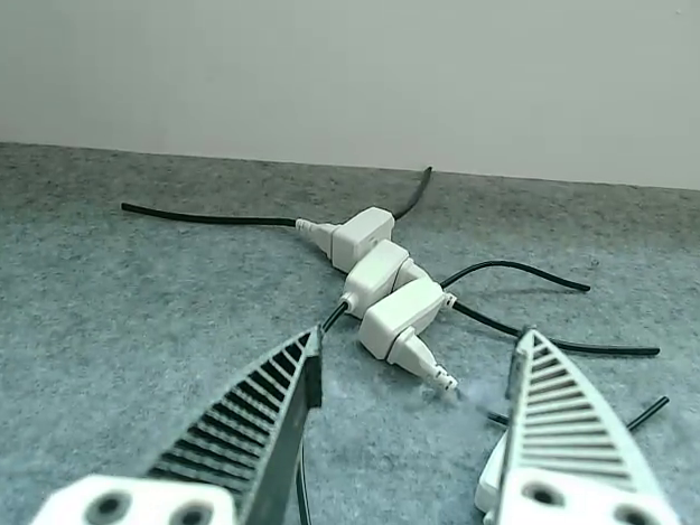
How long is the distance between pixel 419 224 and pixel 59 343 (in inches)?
10.14

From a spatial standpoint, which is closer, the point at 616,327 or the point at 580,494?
the point at 580,494

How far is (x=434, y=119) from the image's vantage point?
44.8 centimetres

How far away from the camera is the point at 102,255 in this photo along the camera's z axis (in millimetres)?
326

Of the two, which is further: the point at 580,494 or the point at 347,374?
the point at 347,374

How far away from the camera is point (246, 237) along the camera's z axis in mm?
359

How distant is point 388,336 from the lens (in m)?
0.263

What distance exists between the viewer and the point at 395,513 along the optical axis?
0.697ft

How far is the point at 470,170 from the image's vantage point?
18.88 inches

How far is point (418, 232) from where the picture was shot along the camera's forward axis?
15.34 inches

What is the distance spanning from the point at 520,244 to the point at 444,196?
82 millimetres

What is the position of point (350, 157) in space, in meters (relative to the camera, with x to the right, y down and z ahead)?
(0.000, -0.097, 0.463)

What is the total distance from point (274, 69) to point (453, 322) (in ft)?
0.833

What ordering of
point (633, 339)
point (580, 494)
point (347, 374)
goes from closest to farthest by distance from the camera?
point (580, 494)
point (347, 374)
point (633, 339)

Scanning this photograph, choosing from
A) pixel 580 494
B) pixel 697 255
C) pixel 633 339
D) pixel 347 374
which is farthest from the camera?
pixel 697 255

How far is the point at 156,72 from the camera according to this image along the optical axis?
40.9cm

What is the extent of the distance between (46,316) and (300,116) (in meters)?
0.255

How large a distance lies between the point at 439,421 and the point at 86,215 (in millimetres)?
279

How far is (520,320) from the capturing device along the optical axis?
32.0cm

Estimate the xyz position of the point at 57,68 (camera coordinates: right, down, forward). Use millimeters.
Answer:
(-233, -155, 403)

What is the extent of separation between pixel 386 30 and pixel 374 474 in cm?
33.0

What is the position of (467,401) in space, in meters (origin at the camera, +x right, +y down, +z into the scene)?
(0.061, 0.072, 0.264)

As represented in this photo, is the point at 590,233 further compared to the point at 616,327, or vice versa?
the point at 590,233
